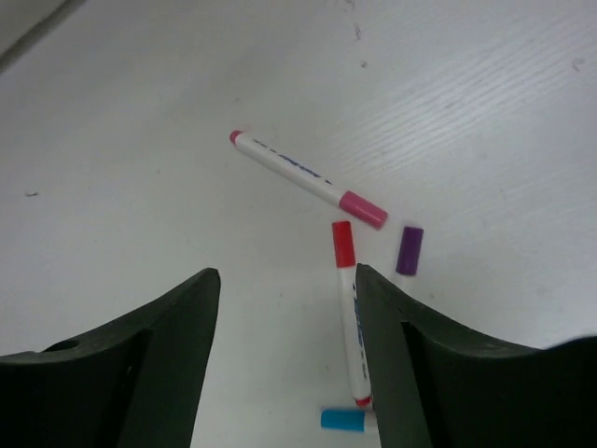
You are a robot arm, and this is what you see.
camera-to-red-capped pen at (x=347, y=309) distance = 9.7 inches
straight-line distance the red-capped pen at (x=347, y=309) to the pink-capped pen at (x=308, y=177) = 3.6 inches
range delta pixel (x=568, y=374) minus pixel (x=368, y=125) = -7.9 inches
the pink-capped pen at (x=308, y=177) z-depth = 9.8 inches
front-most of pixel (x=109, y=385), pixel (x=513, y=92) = Pixel (x=109, y=385)
